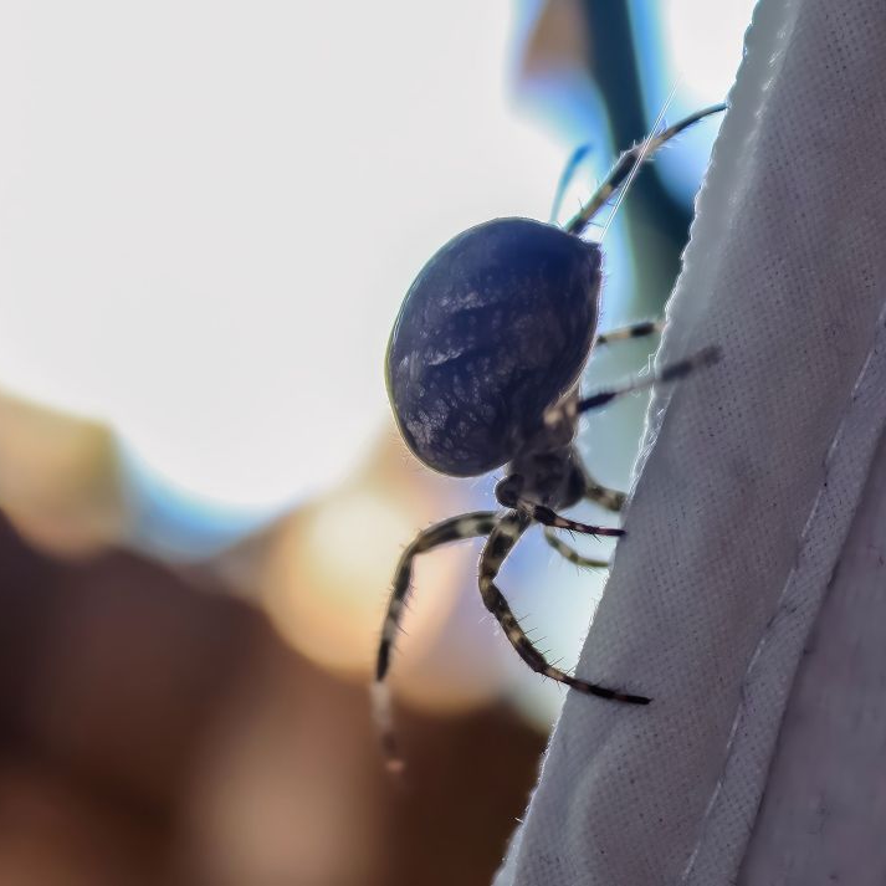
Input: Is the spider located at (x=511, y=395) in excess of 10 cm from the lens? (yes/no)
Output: No
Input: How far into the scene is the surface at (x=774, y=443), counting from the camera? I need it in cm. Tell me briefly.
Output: Roughly 3.2 cm from the viewpoint.
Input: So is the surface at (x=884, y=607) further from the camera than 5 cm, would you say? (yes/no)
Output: No
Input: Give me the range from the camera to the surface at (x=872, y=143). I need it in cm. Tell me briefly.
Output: Depth: 3.1 cm.
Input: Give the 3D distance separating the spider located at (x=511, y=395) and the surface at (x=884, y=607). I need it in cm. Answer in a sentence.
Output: They're about 1.8 cm apart.
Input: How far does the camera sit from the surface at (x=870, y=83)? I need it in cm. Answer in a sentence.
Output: The depth is 3.1 cm.
